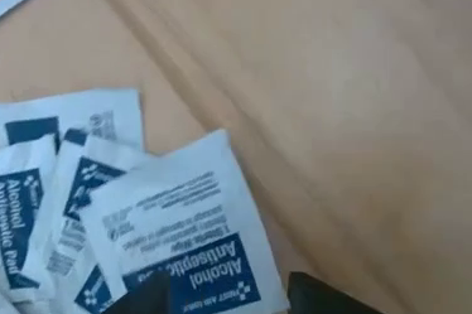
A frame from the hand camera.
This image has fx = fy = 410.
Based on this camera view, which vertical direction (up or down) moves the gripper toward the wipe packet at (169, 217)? Up
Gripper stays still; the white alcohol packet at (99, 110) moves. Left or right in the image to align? Right
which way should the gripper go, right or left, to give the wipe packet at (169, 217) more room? Right
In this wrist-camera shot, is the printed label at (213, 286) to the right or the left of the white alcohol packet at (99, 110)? Right
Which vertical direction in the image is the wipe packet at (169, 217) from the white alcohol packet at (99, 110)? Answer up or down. Down
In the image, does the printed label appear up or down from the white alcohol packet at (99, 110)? Down
